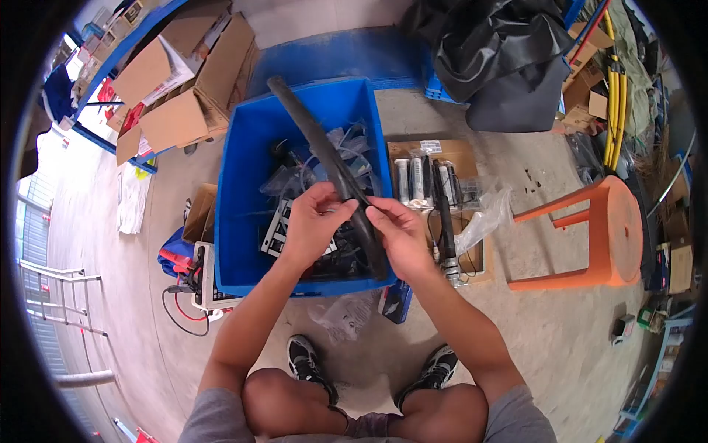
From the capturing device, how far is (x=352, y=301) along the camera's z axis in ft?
2.072

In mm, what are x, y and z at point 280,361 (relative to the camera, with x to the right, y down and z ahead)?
(-287, 516, 658)

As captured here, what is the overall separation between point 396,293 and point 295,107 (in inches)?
21.12

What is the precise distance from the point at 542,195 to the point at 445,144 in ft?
1.692

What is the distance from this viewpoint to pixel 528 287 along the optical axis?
0.670 m

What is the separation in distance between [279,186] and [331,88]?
359 millimetres

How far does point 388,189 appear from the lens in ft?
1.561

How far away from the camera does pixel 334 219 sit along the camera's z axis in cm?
32.7

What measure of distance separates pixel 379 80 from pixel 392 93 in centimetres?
22.3

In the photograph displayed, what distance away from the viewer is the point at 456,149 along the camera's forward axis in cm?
74.0

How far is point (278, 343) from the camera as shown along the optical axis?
2.220 ft

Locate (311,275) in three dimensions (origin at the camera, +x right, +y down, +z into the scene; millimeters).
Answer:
(-149, 176, 658)

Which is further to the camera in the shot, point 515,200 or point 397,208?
point 515,200

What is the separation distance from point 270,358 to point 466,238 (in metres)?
0.778

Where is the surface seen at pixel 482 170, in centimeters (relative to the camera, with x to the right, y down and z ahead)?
(47.6, -18.1, 79.1)

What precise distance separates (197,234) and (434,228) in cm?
81.7

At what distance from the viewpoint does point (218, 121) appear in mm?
605

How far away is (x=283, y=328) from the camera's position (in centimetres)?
68.4

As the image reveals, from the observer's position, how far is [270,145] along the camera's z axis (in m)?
0.718
